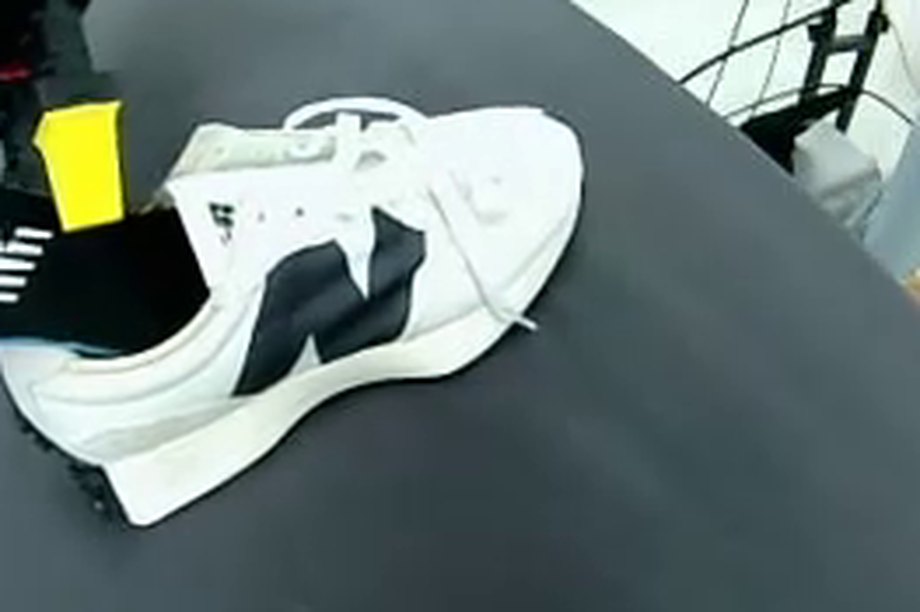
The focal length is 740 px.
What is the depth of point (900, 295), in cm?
33.4
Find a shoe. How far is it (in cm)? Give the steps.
Location: (376, 239)
Edges: (223, 125), (352, 386)
Apparent span = √((352 - 223)² + (386 - 125)²) = 291 px
Actual span ≈ 12.4 cm
Distance from the camera = focal length × actual span / apparent span = 740 × 12.4 / 291 = 31.5 cm
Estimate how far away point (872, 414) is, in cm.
29.8
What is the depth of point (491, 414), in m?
0.325
